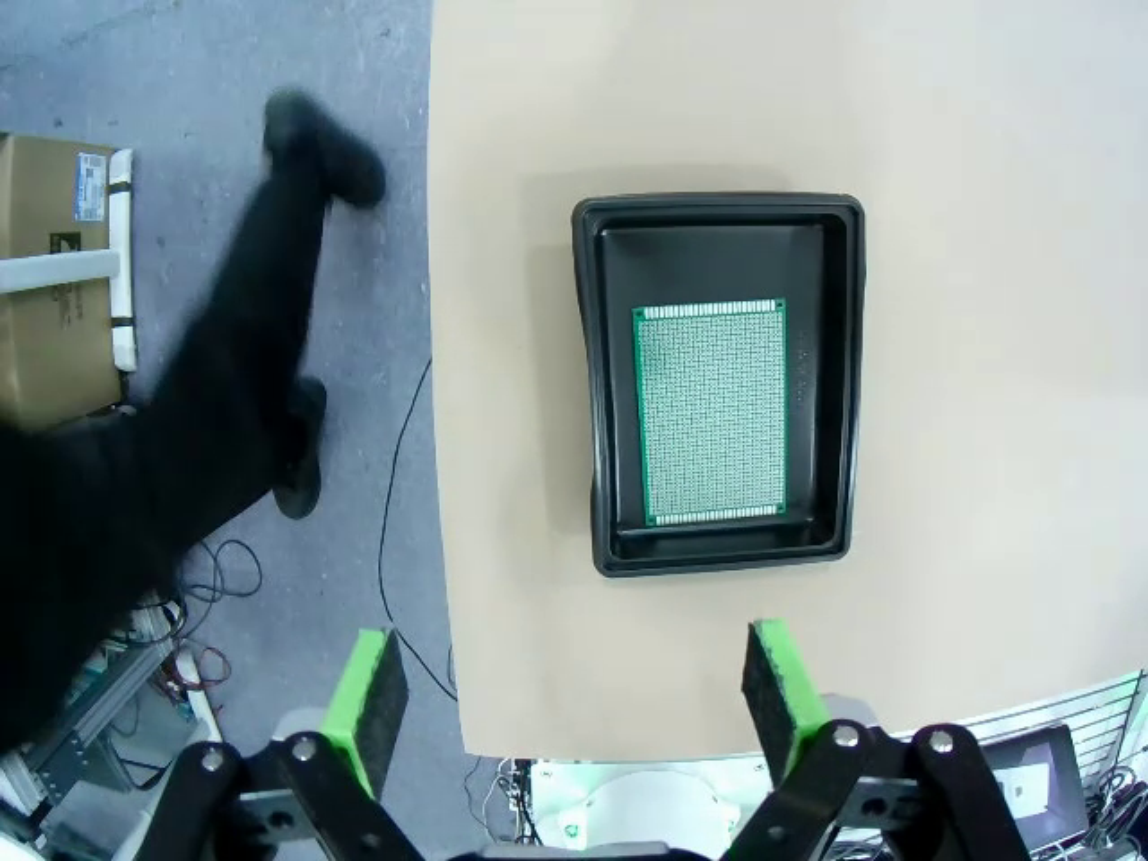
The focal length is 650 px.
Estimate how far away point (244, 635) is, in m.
1.420
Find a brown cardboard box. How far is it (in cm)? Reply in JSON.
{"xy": [58, 368], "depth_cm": 99.8}
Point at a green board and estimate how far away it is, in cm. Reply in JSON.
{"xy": [711, 359], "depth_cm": 32.5}
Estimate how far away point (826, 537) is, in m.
0.329
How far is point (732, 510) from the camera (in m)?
0.349
